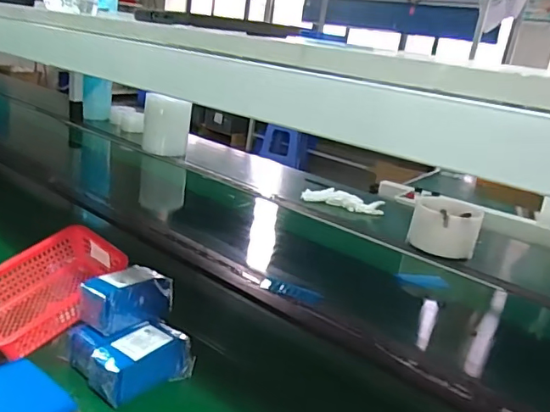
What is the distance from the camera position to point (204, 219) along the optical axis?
6.968 ft

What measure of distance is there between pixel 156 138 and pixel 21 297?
43.45 inches

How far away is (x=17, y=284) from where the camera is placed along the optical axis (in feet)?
2.58

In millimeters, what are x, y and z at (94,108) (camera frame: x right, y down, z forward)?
(-801, -432, 2225)

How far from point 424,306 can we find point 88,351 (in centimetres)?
85.9

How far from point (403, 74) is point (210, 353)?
798 mm

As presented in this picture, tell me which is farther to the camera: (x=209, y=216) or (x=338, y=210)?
(x=209, y=216)

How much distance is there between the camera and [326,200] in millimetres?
1591

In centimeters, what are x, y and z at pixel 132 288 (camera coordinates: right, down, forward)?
(-20.0, 11.7, 70.9)

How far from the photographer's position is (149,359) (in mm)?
671

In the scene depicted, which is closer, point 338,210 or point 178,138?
point 338,210

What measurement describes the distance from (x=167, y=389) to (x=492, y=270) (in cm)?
124.0

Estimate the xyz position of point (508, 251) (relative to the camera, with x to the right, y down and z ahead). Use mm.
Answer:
(713, 139, 1622)

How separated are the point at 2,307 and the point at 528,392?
1540 millimetres

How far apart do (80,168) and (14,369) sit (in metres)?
1.75

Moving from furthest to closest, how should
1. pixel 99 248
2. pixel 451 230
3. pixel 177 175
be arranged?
pixel 177 175, pixel 451 230, pixel 99 248

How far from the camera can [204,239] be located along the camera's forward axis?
1.94 m

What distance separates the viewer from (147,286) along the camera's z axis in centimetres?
73.0

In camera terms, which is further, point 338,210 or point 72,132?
point 72,132

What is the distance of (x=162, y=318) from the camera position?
761 mm

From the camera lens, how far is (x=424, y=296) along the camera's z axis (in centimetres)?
129.4

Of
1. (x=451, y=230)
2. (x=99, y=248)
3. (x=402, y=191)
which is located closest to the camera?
(x=99, y=248)

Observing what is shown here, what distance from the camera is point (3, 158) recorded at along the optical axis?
5.821ft
